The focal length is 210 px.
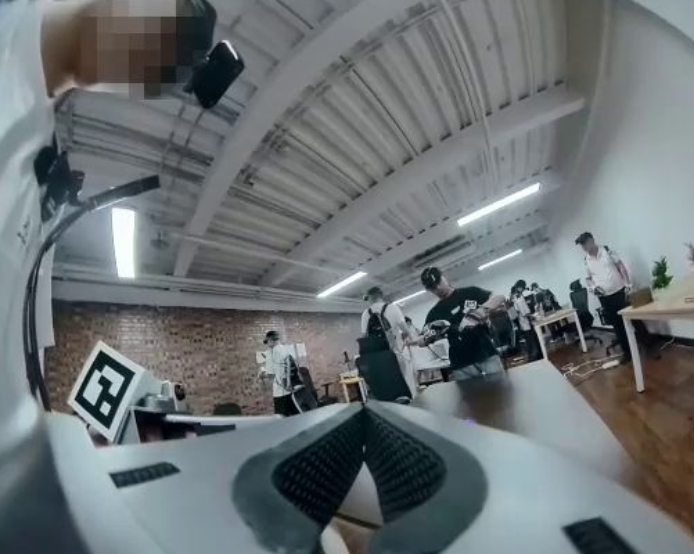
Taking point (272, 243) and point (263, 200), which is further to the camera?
point (272, 243)

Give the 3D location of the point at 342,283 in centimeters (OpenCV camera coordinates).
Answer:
(-7.5, 10.8, 369.3)

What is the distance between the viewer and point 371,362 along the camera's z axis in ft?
5.651

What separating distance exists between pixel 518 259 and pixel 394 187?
434.8 cm

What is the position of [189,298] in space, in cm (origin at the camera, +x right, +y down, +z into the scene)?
(-258.8, 29.6, 299.1)

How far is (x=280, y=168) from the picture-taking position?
2011mm

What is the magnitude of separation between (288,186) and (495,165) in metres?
2.697

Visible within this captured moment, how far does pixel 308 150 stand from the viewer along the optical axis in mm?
1886

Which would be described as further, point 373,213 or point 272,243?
point 272,243

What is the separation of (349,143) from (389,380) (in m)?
2.260

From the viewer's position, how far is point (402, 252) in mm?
3987

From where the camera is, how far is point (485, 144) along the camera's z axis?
5.526 feet

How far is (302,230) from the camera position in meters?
3.065

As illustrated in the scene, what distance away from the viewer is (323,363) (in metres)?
4.535

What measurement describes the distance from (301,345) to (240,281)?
1.822 metres

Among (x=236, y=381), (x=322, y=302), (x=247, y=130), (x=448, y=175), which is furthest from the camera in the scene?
(x=322, y=302)

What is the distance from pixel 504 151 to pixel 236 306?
4.794 metres

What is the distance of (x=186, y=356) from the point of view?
2.610 meters

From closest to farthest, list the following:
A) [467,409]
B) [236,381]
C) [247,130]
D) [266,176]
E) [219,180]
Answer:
1. [467,409]
2. [247,130]
3. [219,180]
4. [266,176]
5. [236,381]

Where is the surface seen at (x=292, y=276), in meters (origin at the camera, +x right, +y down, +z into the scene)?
(-1.101, -0.023, 4.211)

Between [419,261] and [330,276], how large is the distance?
2053 mm

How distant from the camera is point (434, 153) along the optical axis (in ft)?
6.527

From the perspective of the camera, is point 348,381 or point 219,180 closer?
point 219,180
